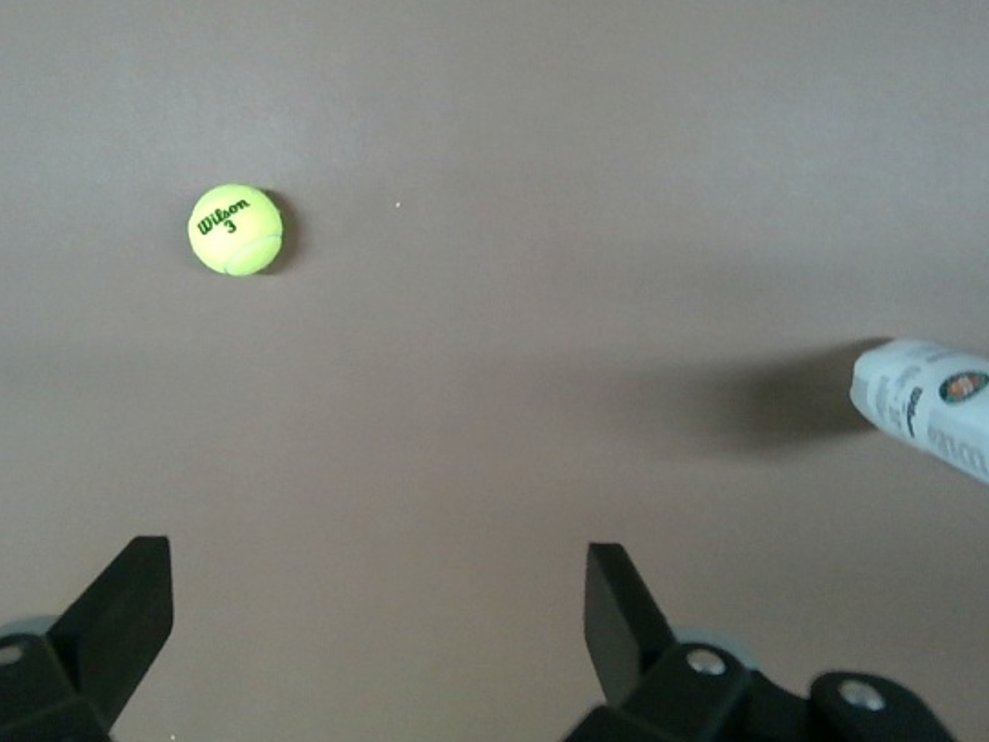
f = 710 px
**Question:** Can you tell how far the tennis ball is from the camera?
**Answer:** ~50.6 cm

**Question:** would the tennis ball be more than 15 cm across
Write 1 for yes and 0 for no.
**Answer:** 0

